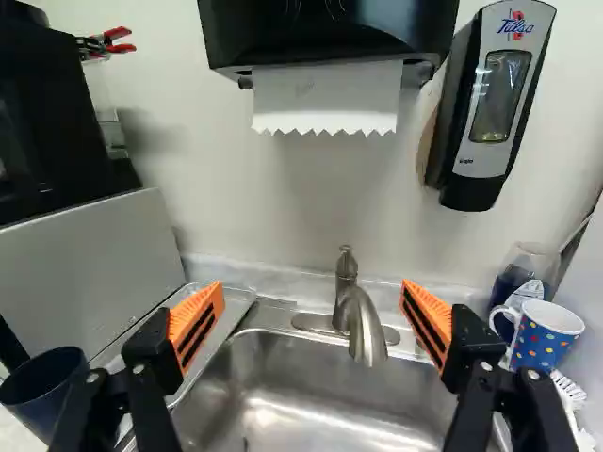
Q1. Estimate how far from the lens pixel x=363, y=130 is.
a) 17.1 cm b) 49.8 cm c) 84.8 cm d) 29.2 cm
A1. d

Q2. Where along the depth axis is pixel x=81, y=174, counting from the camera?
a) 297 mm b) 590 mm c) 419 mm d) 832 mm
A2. c

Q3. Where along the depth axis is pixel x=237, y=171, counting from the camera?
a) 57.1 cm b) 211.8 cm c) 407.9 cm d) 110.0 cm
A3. a

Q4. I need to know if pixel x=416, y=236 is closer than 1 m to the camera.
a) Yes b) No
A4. a

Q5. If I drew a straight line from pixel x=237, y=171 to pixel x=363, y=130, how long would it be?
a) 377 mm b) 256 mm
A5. a

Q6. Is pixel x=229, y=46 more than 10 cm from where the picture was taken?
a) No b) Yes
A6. b

